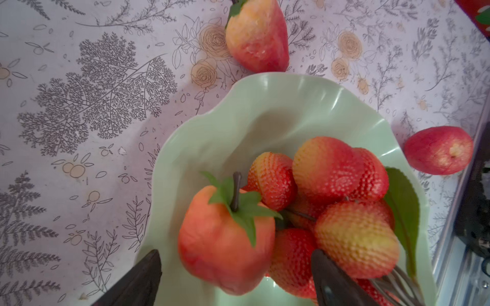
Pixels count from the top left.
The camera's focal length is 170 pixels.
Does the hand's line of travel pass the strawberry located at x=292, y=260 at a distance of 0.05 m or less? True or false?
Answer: true
